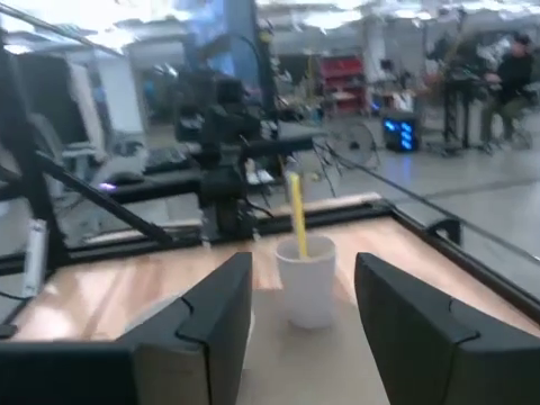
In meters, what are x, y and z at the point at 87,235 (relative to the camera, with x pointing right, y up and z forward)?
(-0.432, -0.079, 0.859)

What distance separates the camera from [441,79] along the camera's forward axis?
435.9 cm

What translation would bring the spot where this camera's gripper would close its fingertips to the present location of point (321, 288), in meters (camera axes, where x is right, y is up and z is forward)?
(0.053, -0.087, 0.342)

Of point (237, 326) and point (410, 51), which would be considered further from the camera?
point (410, 51)

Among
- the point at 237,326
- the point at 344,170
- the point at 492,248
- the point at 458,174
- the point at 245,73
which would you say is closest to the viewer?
the point at 237,326

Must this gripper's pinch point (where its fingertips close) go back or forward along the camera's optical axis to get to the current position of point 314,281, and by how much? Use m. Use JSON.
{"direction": "forward", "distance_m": 0.335}

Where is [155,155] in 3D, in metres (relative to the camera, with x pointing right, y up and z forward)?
(-0.411, 0.168, 1.317)

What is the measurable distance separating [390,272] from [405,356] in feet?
0.068

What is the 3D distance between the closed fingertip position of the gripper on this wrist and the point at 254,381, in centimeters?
34.4

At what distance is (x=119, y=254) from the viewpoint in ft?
2.483

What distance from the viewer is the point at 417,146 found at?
192.71 inches

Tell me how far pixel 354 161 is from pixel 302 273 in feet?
13.271

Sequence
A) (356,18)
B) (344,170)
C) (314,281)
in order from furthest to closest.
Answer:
(356,18)
(344,170)
(314,281)

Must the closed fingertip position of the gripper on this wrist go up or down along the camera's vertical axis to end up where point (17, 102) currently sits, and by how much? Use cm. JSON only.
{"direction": "up", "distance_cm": 20.0}

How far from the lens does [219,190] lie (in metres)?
0.748

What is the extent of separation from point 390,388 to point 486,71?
16.315ft

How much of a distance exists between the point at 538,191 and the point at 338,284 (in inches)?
138.00

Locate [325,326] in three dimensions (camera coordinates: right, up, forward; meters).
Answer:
(0.073, -0.163, 0.477)

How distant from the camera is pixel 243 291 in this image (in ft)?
0.290

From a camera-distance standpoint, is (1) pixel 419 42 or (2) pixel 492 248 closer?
(2) pixel 492 248

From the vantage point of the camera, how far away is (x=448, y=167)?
4.201 m

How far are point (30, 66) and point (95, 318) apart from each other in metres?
3.853

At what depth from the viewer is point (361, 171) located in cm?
434.7

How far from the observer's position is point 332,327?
18.71 inches

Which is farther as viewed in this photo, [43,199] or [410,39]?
[410,39]

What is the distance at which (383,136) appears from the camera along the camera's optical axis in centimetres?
518.7

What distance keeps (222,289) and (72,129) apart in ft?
13.981
